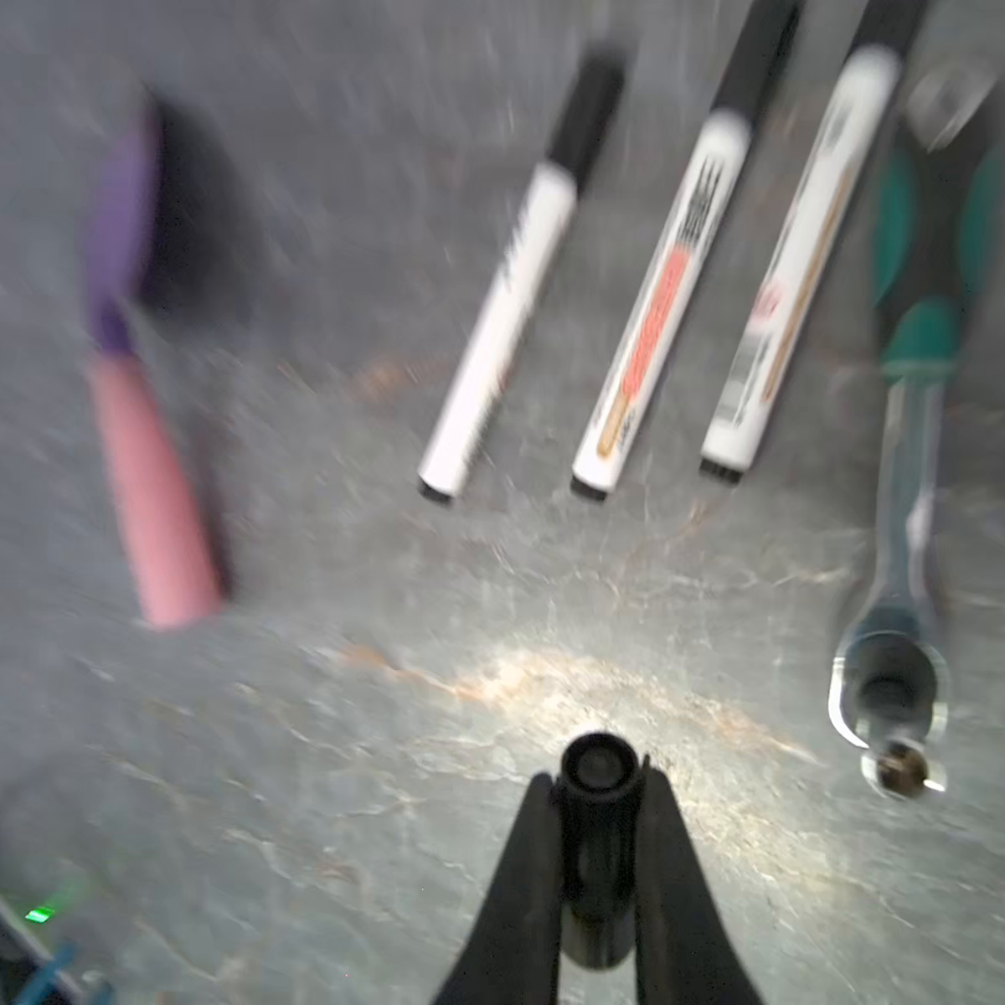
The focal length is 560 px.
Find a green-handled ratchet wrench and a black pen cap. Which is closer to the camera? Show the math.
Green-handled ratchet wrench: at (938, 193), depth ≈ 13.3 cm
Black pen cap: at (597, 89), depth ≈ 16.8 cm
Compare the depths: 13.3 < 16.8
Closer to the camera: green-handled ratchet wrench
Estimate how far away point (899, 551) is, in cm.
15.0
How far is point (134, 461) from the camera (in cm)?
22.1
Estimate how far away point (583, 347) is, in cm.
17.8
